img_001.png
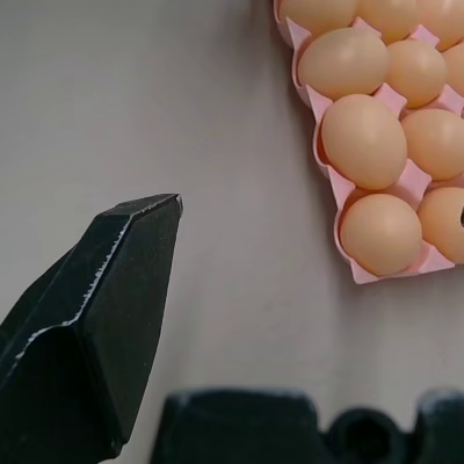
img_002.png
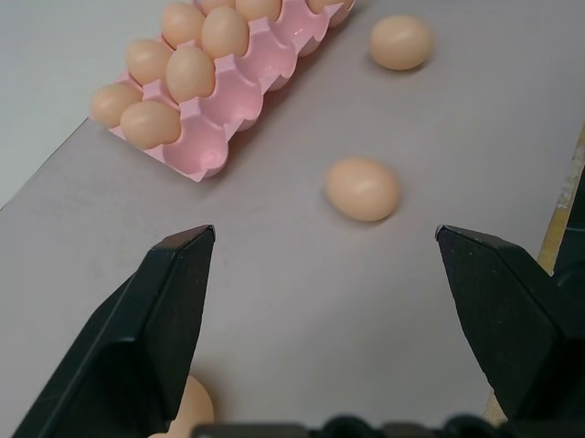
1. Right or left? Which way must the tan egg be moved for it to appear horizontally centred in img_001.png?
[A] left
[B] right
A
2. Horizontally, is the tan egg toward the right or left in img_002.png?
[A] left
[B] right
A
